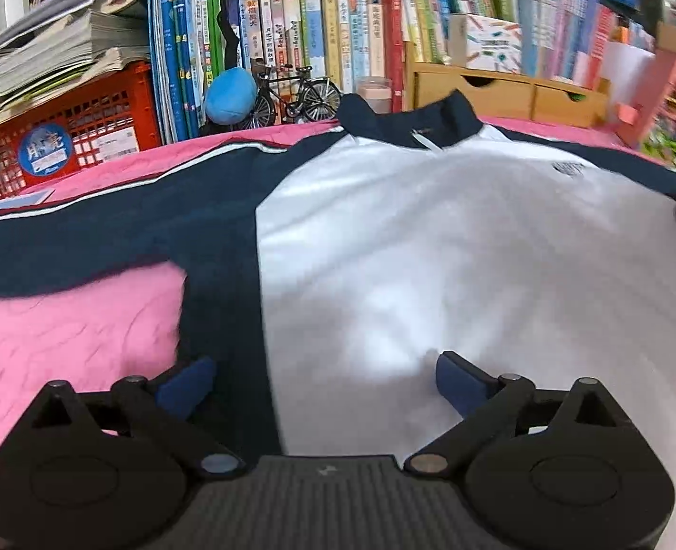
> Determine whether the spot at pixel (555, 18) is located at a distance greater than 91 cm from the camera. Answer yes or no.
No.
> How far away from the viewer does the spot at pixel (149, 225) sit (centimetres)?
Roughly 25.0 cm.
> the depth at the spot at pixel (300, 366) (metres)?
Roughly 0.146 m.
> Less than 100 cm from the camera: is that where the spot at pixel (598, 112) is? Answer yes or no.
Yes.
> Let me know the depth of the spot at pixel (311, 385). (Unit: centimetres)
Roughly 13.8 cm.
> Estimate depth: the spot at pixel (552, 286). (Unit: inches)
Roughly 7.1 in.
